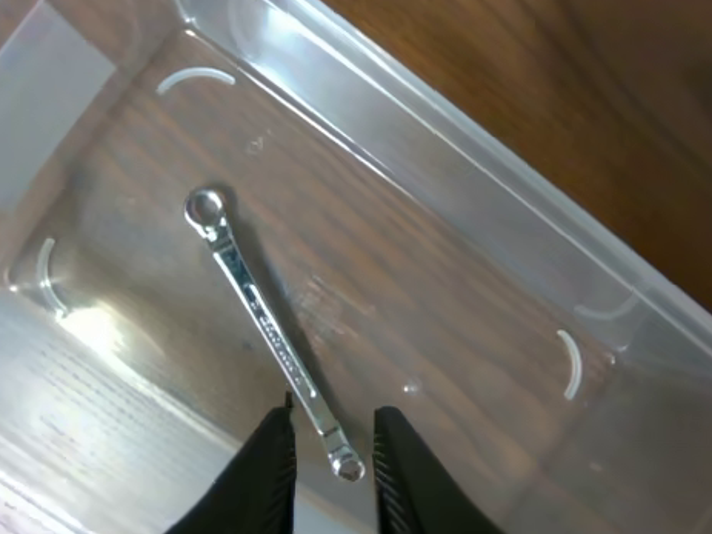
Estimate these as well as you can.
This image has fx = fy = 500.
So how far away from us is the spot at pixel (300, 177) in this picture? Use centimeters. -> 25.4 cm
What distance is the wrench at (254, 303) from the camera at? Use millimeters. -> 255 mm
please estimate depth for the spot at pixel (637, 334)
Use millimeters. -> 265 mm
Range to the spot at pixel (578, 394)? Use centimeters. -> 28.2 cm
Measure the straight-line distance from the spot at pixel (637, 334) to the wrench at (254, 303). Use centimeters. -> 19.9 cm
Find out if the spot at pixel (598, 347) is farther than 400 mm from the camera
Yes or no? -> No
